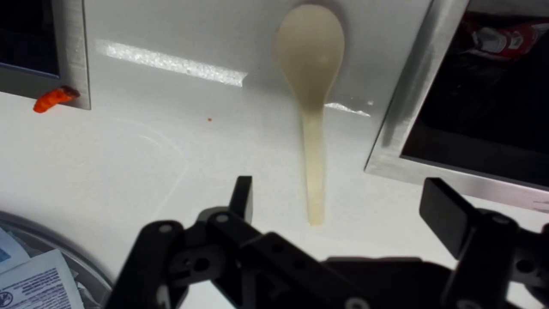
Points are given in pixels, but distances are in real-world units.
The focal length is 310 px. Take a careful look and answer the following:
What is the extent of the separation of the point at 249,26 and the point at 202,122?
0.07 m

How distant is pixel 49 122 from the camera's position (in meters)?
0.21

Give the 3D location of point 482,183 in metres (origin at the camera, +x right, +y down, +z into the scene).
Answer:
(0.134, 0.018, 0.206)

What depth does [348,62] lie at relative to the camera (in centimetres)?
17.6

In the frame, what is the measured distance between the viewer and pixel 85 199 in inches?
9.17

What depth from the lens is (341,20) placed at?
0.17 m

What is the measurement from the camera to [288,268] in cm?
8.4

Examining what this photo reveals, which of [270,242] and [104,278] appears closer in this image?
[270,242]

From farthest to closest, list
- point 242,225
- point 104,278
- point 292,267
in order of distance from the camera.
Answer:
point 104,278 > point 242,225 > point 292,267

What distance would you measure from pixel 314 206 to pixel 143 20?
15.5cm

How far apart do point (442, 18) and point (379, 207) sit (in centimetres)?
12.2

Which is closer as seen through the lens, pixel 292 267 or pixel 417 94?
pixel 292 267

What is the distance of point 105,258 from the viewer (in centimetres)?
25.9

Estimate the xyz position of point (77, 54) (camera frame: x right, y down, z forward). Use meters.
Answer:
(-0.117, -0.059, 0.184)

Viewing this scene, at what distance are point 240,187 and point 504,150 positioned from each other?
18.3 cm

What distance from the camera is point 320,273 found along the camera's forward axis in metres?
0.08

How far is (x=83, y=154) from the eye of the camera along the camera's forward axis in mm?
216

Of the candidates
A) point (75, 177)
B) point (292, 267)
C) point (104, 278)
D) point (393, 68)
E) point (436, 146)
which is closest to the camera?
point (292, 267)

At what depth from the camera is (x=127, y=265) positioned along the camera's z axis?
0.09 metres

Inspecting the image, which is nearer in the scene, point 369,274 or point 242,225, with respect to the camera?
point 369,274

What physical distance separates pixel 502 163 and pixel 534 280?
11.7 cm

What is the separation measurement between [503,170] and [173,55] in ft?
0.72

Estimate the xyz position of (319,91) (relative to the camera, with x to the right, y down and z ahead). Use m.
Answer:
(0.024, -0.036, 0.177)
